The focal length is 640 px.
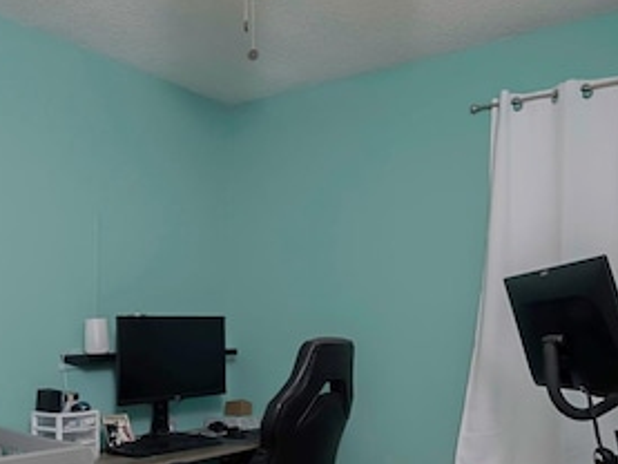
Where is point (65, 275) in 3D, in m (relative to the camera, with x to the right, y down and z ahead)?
(-1.00, 0.21, 2.85)

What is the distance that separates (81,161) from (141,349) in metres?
0.85

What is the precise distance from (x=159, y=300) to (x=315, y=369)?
49.7 inches

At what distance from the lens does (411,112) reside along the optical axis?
9.73 ft

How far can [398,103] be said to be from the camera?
3.01 meters

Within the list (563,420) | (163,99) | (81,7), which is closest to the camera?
(563,420)

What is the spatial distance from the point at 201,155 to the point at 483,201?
1.53 meters

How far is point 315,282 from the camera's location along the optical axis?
124 inches

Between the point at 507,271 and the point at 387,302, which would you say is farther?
the point at 387,302

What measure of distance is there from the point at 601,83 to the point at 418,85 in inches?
33.0

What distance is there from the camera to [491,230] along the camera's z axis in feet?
8.25

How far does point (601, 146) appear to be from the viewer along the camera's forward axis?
234 centimetres

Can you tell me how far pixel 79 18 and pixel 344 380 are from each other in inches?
69.2

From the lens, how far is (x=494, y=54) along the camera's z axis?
275 cm

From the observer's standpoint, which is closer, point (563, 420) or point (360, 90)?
point (563, 420)

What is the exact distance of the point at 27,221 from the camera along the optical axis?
277 cm

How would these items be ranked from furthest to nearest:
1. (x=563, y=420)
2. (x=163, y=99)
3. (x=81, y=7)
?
(x=163, y=99), (x=81, y=7), (x=563, y=420)

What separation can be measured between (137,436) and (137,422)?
3.0 inches

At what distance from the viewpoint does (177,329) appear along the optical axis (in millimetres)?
2968

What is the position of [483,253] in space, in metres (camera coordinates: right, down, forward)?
(0.74, 0.10, 2.63)

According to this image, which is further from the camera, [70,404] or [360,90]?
[360,90]

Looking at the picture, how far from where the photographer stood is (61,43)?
9.77 ft

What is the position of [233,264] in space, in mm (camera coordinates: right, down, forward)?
(-382, 195, 3493)
